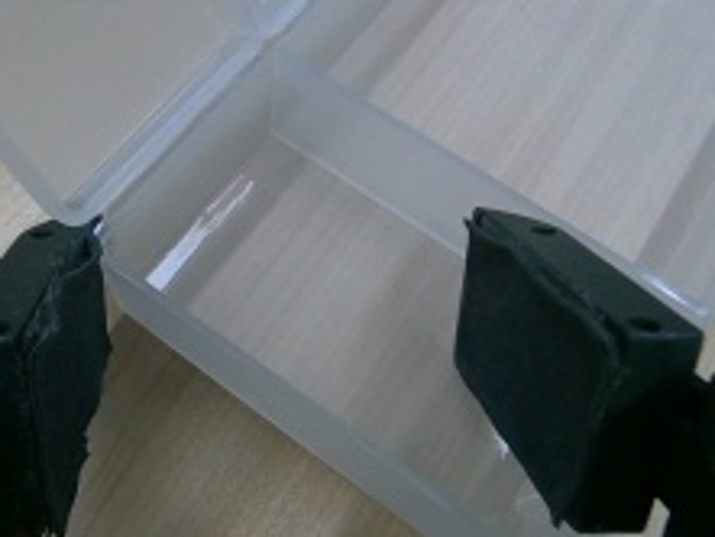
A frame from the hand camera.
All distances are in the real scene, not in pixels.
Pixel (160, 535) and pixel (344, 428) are 3.0 cm apart.
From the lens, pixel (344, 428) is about 10.2 cm away.
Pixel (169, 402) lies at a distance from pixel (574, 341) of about 5.8 cm.
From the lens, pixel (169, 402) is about 10.2 cm away.
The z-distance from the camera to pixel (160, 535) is 9.4 cm.
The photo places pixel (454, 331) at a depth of 10.6 cm.
